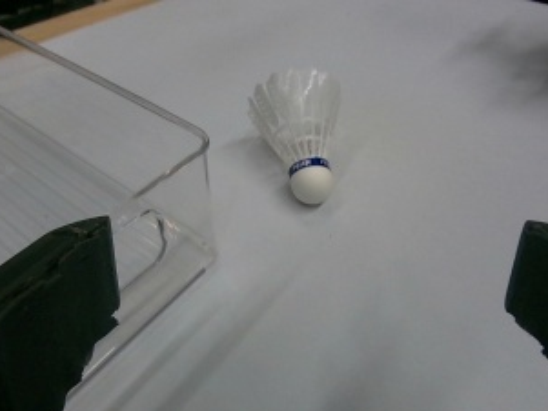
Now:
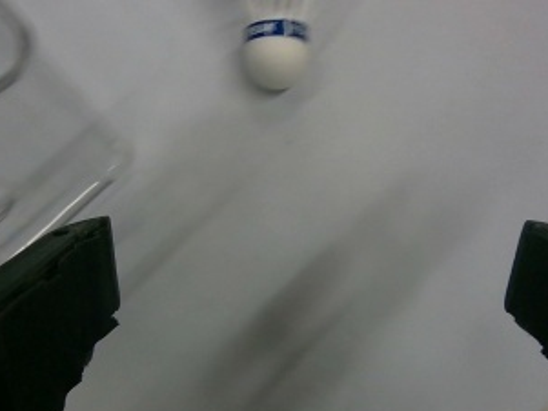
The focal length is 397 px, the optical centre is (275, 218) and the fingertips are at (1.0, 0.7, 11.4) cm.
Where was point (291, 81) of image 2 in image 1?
[324, 197]
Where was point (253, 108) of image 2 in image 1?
[300, 218]
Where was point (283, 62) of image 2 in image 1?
[318, 183]
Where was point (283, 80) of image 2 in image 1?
[319, 196]
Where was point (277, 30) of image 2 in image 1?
[312, 163]
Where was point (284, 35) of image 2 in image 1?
[318, 165]
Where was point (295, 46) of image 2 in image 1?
[325, 172]
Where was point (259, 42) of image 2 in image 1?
[302, 172]
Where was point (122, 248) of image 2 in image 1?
[211, 323]
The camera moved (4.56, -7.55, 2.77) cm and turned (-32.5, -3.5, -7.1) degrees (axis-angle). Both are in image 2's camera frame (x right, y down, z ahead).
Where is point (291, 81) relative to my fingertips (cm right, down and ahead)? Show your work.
In image 1: (324, 197)
Lens distortion: small
Without the rotation = (324, 197) rotated by (32.5, 3.5, 7.1) degrees = (382, -56)
Disparity in y = -56 - 81 = -137 px
Pixels from centre = -56 - 218 = -274 px
Depth = (focal length * move down - pixels from centre * move ahead) / disparity = (397 * (-7.55) - (-274) * 2.77) / (-137) = (-2997.35 - (-758.98)) / (-137) = -2238.37 / (-137) = 16.3 cm
Right of the camera = (x - centre x) * depth / focal length = (291 - 275) * 16.3 / 397 = 0.7 cm
Down from the camera = (y - centre y) * depth / focal length = (81 - 218) * 16.3 / 397 = -5.6 cm
Offset = (right, down, depth) - fingertips = (0.7, -5.6, 16.3) - (1.0, 0.7, 11.4) = (-0.3, -6.3, 4.9) cm
Between the fingers? no
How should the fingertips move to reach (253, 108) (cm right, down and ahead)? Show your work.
In image 1: (300, 218)
Lens distortion: small
Without the rotation = (300, 218) rotated by (32.5, 3.5, 7.1) degrees = (348, -29)
Disparity in y = -29 - 108 = -137 px
Pixels from centre = -29 - 218 = -247 px
Depth = (focal length * move down - pixels from centre * move ahead) / disparity = (397 * (-7.55) - (-247) * 2.77) / (-137) = (-2997.35 - (-684.19)) / (-137) = -2313.16 / (-137) = 16.9 cm
Right of the camera = (x - centre x) * depth / focal length = (253 - 275) * 16.9 / 397 = -0.9 cm
Down from the camera = (y - centre y) * depth / focal length = (108 - 218) * 16.9 / 397 = -4.7 cm
Offset = (right, down, depth) - fingertips = (-0.9, -4.7, 16.9) - (1.0, 0.7, 11.4) = (-1.9, -5.4, 5.5) cm
Between the fingers? no
